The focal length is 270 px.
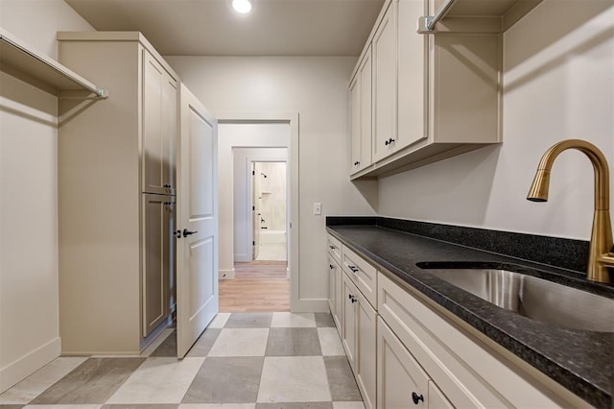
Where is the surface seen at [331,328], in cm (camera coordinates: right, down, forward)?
(22, 109, 241)

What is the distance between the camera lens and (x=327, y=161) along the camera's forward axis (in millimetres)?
2818

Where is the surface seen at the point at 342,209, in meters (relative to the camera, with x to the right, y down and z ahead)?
(0.37, 0.05, 2.81)

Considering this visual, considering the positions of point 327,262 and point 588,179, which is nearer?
point 588,179

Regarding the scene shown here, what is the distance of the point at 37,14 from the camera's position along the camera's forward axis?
181 centimetres

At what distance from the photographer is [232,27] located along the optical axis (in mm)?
2338

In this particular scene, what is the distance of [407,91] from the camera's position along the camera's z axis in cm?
137

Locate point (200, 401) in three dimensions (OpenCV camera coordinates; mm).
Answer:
(-590, 1088, 1512)

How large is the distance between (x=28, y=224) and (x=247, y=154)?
11.7ft

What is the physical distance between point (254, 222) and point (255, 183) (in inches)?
31.7

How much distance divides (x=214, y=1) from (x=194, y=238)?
1799 millimetres

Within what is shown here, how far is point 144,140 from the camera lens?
204 cm

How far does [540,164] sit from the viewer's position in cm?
71

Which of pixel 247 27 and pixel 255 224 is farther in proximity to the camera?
pixel 255 224

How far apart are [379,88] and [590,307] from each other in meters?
1.51

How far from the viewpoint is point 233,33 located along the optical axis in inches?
95.2

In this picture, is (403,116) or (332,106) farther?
(332,106)

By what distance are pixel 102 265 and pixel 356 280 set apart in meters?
1.80

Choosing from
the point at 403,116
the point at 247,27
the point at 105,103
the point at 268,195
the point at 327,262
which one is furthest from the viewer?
the point at 268,195

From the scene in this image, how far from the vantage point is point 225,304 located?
3049mm

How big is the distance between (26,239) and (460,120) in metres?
2.54

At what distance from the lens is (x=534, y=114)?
1.05 metres

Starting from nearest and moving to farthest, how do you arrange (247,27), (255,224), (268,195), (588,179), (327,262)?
(588,179) → (247,27) → (327,262) → (255,224) → (268,195)
